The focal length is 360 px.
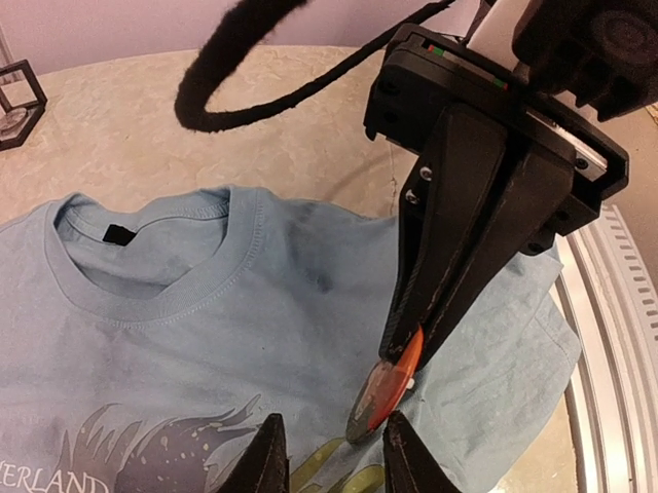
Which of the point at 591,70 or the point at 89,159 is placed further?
the point at 89,159

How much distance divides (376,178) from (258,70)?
205 millimetres

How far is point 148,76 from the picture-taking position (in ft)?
1.184

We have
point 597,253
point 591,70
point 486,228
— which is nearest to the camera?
point 591,70

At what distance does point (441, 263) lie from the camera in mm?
97

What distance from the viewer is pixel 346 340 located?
194mm

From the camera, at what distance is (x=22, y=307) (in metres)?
0.186

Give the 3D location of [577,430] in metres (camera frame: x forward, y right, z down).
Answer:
(0.166, 0.151, 0.112)

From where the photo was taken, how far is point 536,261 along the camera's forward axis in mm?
224

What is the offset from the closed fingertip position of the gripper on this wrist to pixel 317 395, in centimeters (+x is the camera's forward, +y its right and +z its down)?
(8.0, -0.8, 2.5)

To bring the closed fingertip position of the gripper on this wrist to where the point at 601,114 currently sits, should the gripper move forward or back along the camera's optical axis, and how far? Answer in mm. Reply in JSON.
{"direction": "back", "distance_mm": 26}

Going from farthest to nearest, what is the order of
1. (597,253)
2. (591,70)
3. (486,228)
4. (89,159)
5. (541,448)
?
1. (89,159)
2. (597,253)
3. (541,448)
4. (486,228)
5. (591,70)

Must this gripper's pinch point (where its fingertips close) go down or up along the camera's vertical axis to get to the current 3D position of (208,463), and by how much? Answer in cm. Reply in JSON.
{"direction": "down", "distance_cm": 5.6}

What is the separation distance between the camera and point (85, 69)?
0.384 meters

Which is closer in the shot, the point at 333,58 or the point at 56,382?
the point at 56,382

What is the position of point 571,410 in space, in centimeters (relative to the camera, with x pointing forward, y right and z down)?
(17.4, 14.9, 10.1)

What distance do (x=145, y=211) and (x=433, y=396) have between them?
0.225 meters

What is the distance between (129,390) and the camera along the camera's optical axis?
168 mm

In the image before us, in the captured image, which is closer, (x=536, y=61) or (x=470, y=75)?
(x=536, y=61)

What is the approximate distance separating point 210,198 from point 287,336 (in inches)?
4.42

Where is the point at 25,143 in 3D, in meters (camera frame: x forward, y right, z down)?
(0.291, -0.337, -0.115)

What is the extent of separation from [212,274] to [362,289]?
9.0 cm

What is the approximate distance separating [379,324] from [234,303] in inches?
3.28

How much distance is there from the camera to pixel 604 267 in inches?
9.20

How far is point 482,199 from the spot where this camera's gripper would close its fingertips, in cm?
7.7

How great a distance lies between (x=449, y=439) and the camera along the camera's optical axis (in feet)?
0.535

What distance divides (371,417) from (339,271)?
12.7cm
